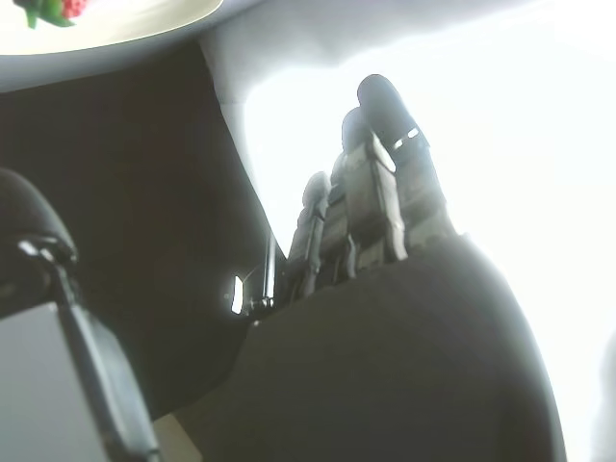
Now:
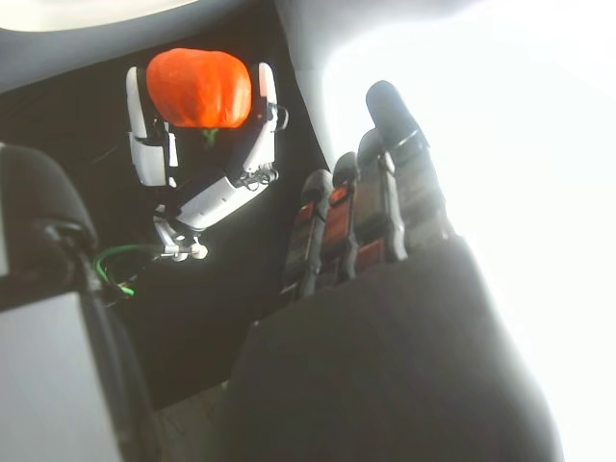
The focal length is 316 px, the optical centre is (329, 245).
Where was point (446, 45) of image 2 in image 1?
[335, 87]
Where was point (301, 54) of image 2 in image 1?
[225, 90]
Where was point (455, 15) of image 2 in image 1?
[340, 65]
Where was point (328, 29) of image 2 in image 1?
[247, 71]
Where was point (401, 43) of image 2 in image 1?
[304, 85]
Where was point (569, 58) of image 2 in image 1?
[415, 97]
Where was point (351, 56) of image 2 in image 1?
[267, 93]
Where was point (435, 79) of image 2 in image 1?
[331, 112]
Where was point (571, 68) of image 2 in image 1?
[417, 104]
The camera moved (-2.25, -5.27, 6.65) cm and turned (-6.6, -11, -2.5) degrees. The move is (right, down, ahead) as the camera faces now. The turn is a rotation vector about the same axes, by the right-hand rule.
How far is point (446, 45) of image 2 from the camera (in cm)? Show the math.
In image 1: (335, 87)
Lens distortion: small
Corrected for the turn = (335, 87) rotated by (6.6, 11, 2.5) degrees = (408, 35)
Shift in x = 408 - 446 = -38 px
Pixels from centre = 408 - 329 = 79 px
Depth = (focal length * move right - pixels from centre * move ahead) / shift = (316 * (-2.25) - 79 * 6.65) / (-38) = (-711 - 525.35) / (-38) = -1236.35 / (-38) = 32.5 cm
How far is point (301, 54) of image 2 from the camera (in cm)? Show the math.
In image 1: (225, 90)
Lens distortion: small
Corrected for the turn = (225, 90) rotated by (6.6, 11, 2.5) degrees = (292, 47)
Shift in x = 292 - 301 = -9 px, too small to triangulate
Depth ~ 51.5 cm
